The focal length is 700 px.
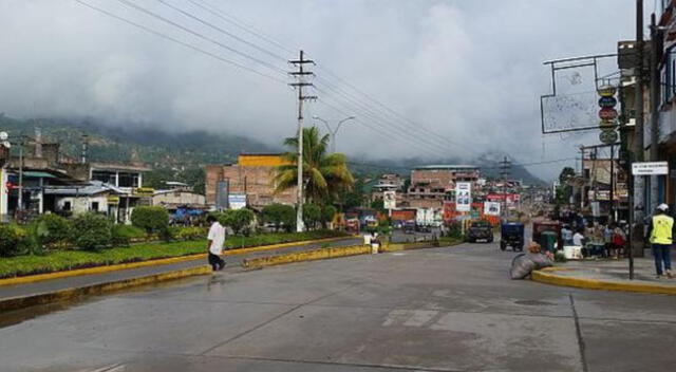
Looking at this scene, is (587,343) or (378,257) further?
(378,257)

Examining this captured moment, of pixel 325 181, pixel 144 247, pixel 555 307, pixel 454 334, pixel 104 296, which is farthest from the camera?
pixel 325 181

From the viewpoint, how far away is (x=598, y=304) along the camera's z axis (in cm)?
1205

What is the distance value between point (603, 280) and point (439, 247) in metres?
29.8

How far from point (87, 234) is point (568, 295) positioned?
1440 centimetres

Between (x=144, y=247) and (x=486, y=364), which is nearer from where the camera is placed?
(x=486, y=364)

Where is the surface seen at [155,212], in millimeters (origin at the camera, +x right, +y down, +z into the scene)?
(-7381, 1091, 28516)

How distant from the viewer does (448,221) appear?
77688 millimetres

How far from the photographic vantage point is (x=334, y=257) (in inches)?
1142

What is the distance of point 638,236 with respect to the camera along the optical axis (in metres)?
23.6

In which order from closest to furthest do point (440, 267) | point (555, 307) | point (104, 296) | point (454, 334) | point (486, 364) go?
point (486, 364) → point (454, 334) → point (555, 307) → point (104, 296) → point (440, 267)

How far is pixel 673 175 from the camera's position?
26750 millimetres

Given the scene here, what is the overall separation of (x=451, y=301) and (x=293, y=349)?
15.7ft

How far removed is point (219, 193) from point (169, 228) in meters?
6.49

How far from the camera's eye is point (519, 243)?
42.2 meters

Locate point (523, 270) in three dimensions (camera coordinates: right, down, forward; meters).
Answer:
(4.46, 2.02, 16.95)

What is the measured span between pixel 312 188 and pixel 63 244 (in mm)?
34819

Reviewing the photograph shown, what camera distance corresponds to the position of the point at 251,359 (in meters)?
7.94

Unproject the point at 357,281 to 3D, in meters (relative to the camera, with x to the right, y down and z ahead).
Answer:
(0.45, 2.21, 16.27)

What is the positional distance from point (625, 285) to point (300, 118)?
124 ft

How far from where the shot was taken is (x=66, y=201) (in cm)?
6281

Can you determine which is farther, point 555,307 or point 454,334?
point 555,307

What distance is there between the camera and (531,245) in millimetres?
20203
